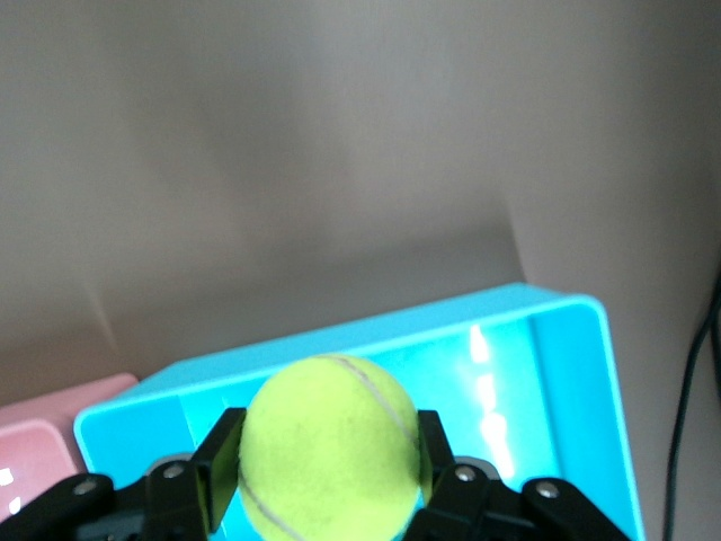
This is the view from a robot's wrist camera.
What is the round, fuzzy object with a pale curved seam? It is a tennis ball.
closer one? the surface at 615,449 / the surface at 337,136 Pretty sure it's the surface at 615,449.
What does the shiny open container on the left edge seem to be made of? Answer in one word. Plastic
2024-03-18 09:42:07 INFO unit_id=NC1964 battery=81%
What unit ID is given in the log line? The unit ID is NC1964.
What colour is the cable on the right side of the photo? The cable is black.
how about the ball at 328,445, is it farther than 30 cm from the camera
(Y/N) N
